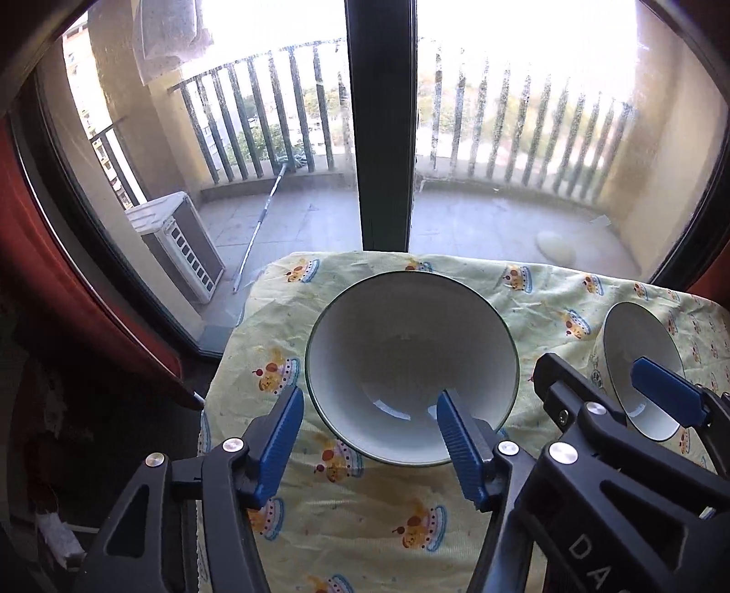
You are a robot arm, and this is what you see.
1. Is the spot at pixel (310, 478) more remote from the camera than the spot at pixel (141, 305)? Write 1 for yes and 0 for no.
0
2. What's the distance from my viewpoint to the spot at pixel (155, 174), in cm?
138.6 cm
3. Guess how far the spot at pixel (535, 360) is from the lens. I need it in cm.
22.1 cm
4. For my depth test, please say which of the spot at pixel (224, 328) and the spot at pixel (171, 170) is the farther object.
the spot at pixel (171, 170)
